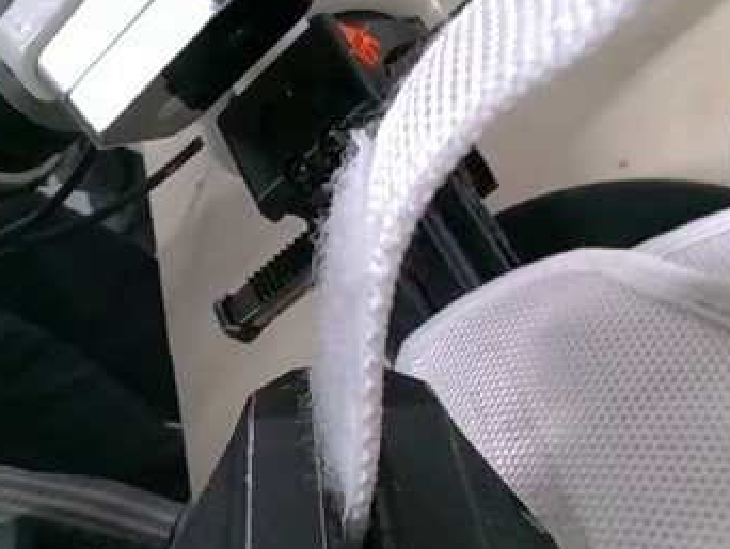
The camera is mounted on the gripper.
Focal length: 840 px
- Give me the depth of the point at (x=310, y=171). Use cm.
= 17.3
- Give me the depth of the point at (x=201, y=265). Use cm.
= 33.5
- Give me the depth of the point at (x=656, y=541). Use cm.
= 10.8
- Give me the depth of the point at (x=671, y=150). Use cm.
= 22.1
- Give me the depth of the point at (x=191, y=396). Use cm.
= 30.5
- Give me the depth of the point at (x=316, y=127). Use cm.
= 17.4
